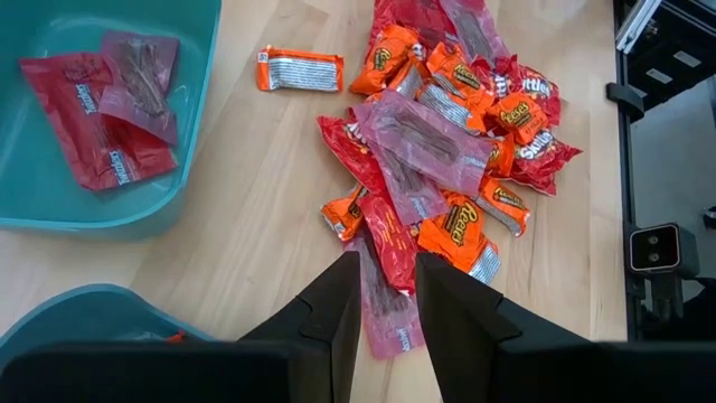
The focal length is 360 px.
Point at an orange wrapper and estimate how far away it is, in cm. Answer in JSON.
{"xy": [292, 68], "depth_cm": 31.2}
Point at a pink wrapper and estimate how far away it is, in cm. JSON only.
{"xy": [401, 124], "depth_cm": 31.2}
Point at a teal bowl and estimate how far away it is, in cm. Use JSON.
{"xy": [48, 28], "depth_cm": 26.9}
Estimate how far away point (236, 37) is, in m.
0.327
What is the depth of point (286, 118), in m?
0.315
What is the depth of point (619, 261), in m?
0.372
